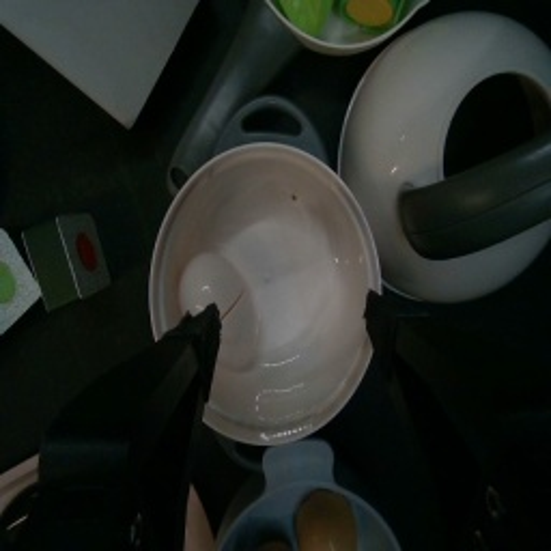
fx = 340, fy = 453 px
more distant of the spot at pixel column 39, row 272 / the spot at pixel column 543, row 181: spot at pixel column 39, row 272
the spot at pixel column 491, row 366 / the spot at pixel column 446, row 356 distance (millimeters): 11
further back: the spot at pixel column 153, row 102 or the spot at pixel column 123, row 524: spot at pixel column 153, row 102
